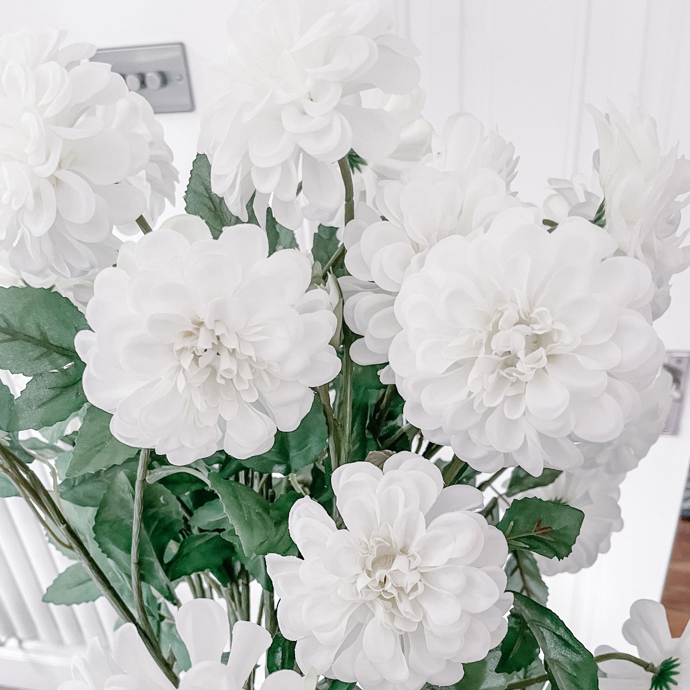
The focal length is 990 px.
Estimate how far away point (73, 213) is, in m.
0.40
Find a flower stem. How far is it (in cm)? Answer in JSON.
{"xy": [138, 540], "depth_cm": 44.9}
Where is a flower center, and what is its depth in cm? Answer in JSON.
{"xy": [390, 579], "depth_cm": 39.1}
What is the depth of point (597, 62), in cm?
65.3
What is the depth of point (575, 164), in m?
0.70
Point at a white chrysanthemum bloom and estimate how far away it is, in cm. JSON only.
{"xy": [524, 343], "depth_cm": 37.2}
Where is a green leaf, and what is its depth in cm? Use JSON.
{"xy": [151, 533], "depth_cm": 50.8}
